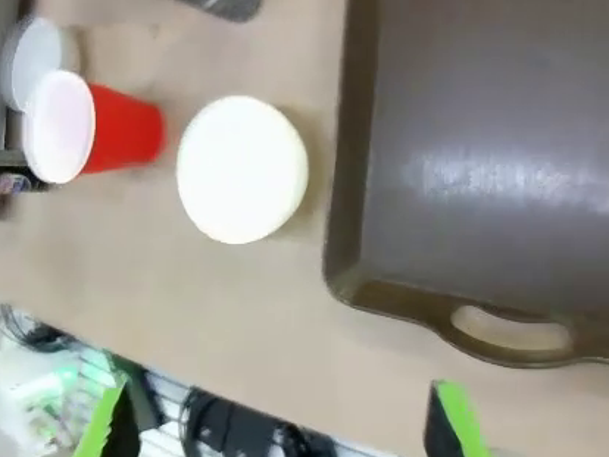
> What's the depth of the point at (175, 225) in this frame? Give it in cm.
51.0 cm
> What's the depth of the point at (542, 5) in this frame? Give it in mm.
324 mm
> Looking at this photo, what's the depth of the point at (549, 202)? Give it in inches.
13.2 in
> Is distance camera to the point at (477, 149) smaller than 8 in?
No
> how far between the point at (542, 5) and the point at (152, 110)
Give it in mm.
360 mm
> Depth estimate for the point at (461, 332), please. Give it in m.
0.357 m
